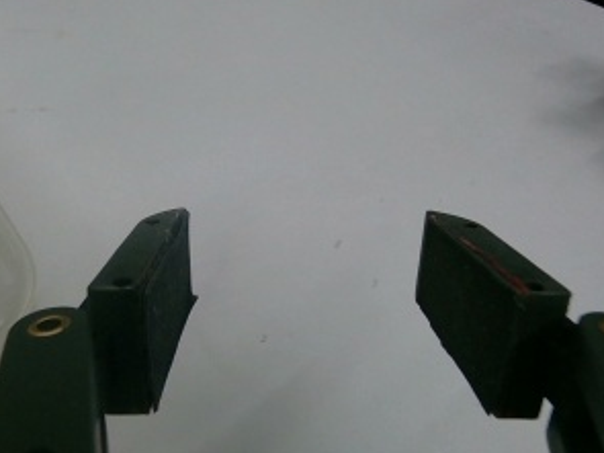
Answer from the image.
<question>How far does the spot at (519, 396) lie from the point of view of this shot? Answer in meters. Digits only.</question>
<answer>0.080</answer>
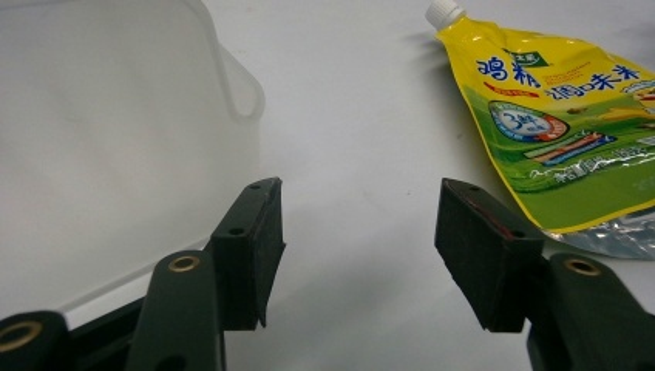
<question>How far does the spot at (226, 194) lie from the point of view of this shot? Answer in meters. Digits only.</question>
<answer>0.225</answer>
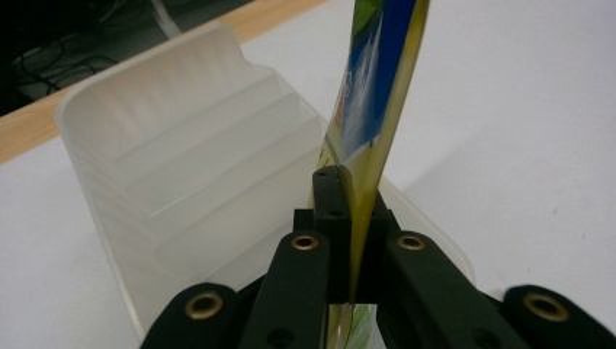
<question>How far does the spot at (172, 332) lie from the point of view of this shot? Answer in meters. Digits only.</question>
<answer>0.052</answer>
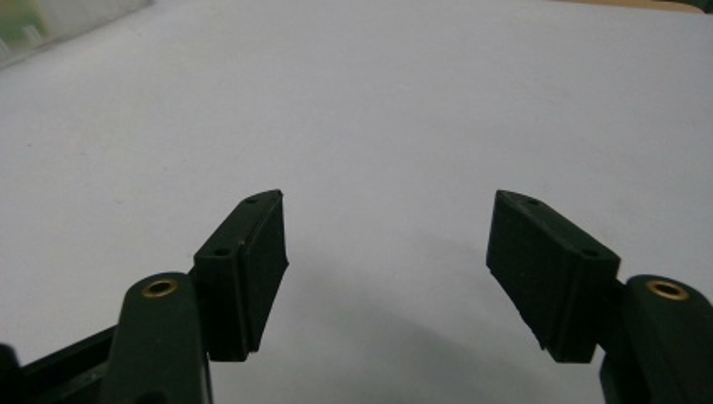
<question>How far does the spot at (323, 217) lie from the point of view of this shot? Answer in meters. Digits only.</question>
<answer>0.175</answer>
